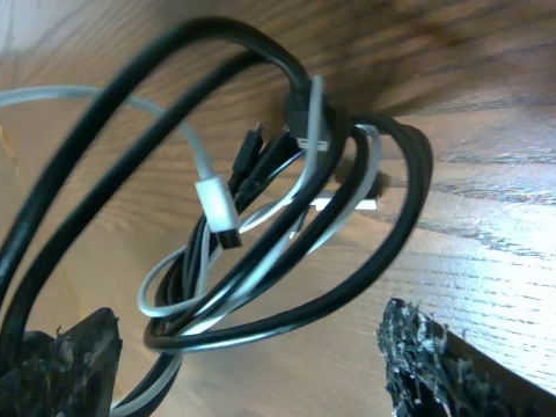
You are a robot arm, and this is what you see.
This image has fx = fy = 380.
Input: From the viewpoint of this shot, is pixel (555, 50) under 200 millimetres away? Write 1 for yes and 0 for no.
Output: 1
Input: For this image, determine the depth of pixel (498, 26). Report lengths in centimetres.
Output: 12.0 centimetres
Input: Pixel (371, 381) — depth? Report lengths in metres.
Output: 0.223 metres
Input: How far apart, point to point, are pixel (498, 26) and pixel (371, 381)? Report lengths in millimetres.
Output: 187 millimetres
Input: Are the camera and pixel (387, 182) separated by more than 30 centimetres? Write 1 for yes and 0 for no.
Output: 0
